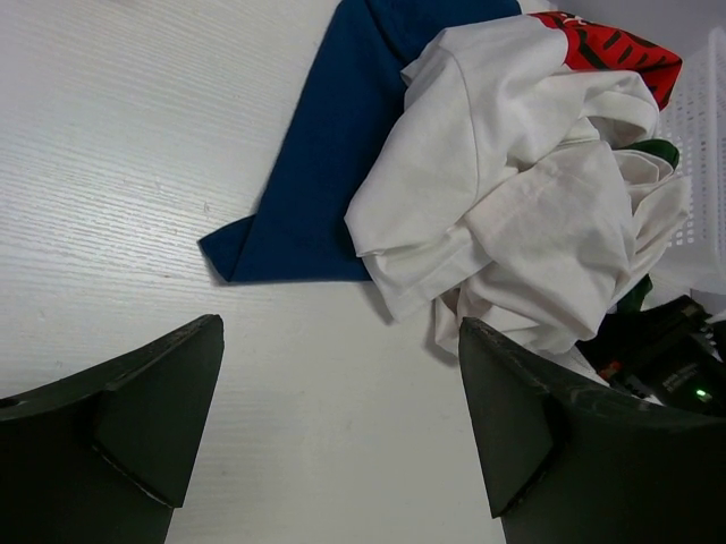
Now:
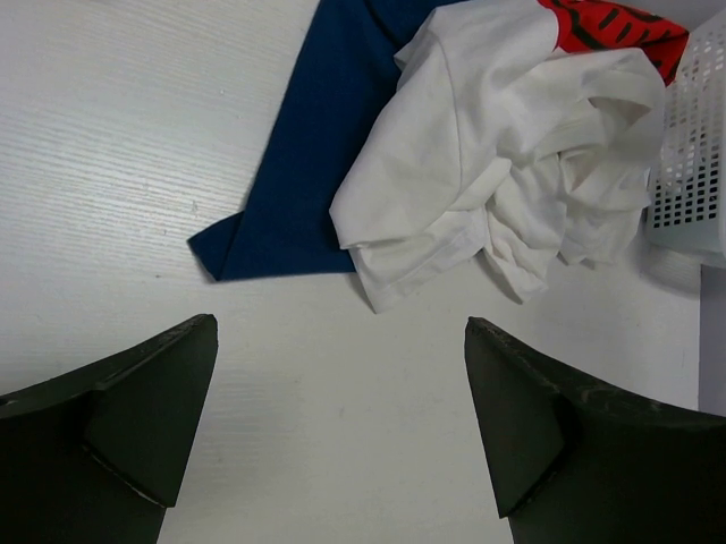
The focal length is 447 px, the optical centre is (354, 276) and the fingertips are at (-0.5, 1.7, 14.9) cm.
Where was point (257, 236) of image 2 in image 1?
[270, 239]
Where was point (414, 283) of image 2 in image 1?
[435, 286]
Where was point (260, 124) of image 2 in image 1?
[272, 130]
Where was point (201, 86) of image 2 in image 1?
[216, 90]
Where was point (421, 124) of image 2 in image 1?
[438, 131]
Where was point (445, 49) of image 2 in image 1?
[459, 62]
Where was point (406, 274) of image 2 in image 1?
[426, 276]
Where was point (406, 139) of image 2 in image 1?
[423, 146]
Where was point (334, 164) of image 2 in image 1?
[347, 173]
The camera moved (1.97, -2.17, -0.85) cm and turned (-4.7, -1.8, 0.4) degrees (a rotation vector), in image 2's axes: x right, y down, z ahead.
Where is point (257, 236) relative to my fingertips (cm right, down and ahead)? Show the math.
Match in image 1: (270, 239)
Lens distortion: small
With the camera's turn undone = (270, 239) rotated by (4.7, 1.8, -0.4) degrees = (283, 203)
Parallax in y = 203 - 236 = -33 px
Pixels from centre = 203 - 276 = -73 px
Depth = (focal length * move down - pixels from centre * move ahead) / parallax = (447 * (-2.17) - (-73) * (-0.85)) / (-33) = (-969.99 - 62.05) / (-33) = -1032.04 / (-33) = 31.3 cm
Right of the camera = (x - centre x) * depth / focal length = (257 - 354) * 31.3 / 447 = -6.8 cm
Down from the camera = (y - centre y) * depth / focal length = (236 - 276) * 31.3 / 447 = -2.8 cm
From the fingertips = (right, down, depth) - fingertips = (-6.8, -2.8, 31.3) - (-0.5, 1.7, 14.9) = (-6.3, -4.5, 16.4) cm
Would the fingertips close on that exact spot? no
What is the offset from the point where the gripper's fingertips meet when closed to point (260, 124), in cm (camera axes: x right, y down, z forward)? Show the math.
Match in image 1: (272, 130)
Lens distortion: small
With the camera's turn undone = (272, 130) rotated by (4.7, 1.8, -0.4) degrees = (283, 90)
Parallax in y = 90 - 124 = -34 px
Pixels from centre = 90 - 276 = -186 px
Depth = (focal length * move down - pixels from centre * move ahead) / parallax = (447 * (-2.17) - (-186) * (-0.85)) / (-34) = (-969.99 - 158.1) / (-34) = -1128.09 / (-34) = 33.2 cm
Right of the camera = (x - centre x) * depth / focal length = (260 - 354) * 33.2 / 447 = -7.0 cm
Down from the camera = (y - centre y) * depth / focal length = (124 - 276) * 33.2 / 447 = -11.3 cm
From the fingertips = (right, down, depth) - fingertips = (-7.0, -11.3, 33.2) - (-0.5, 1.7, 14.9) = (-6.5, -13.0, 18.3) cm
Would the fingertips close on that exact spot? no
